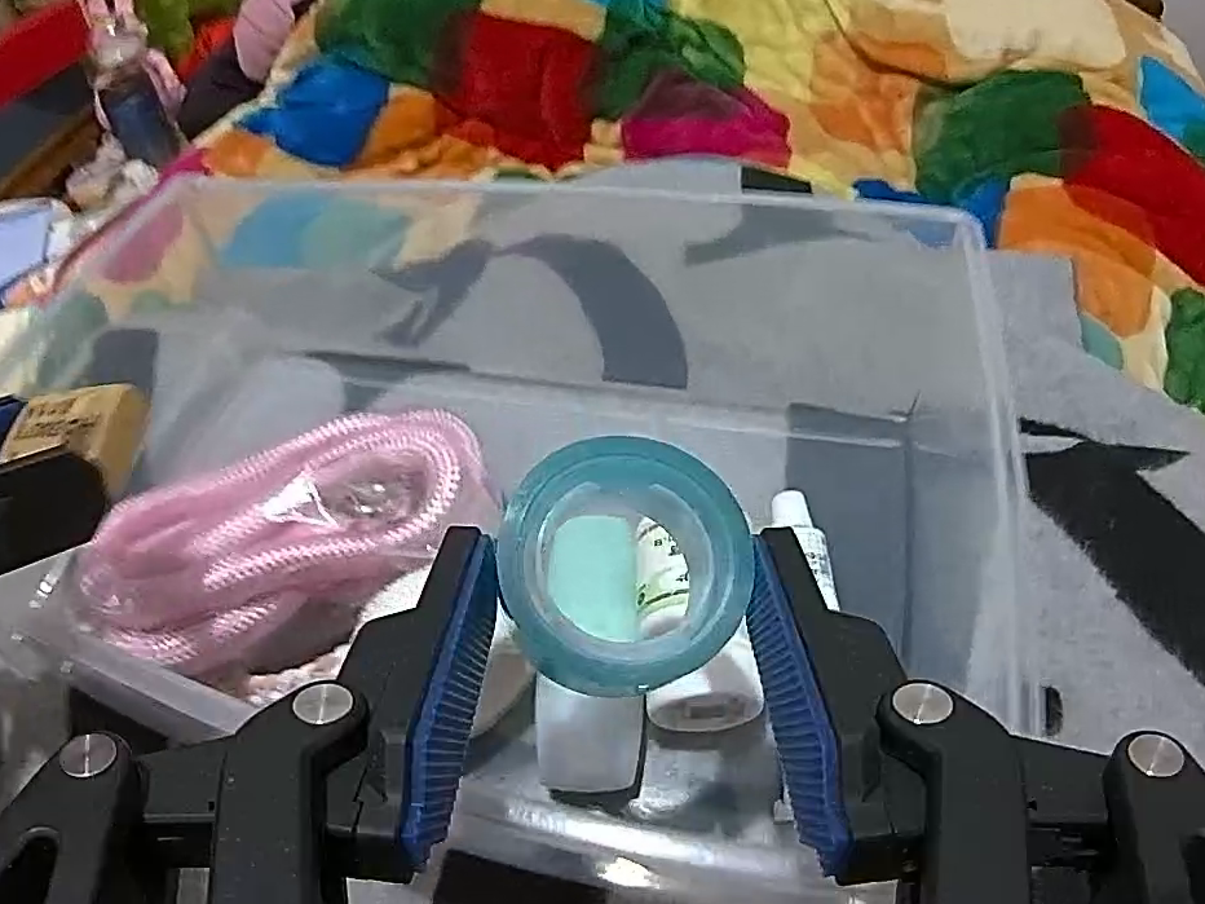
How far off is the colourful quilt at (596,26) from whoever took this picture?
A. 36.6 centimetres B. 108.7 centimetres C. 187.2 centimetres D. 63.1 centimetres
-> D
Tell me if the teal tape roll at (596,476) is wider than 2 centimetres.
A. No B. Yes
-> B
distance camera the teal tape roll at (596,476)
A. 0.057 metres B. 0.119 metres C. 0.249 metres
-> B
